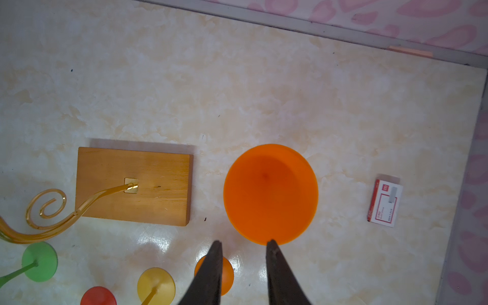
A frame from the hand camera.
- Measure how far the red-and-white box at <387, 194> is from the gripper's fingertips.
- 31.7 cm
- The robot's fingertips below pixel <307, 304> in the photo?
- no
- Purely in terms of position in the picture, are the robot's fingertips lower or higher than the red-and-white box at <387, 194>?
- lower
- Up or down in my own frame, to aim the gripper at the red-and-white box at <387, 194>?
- down
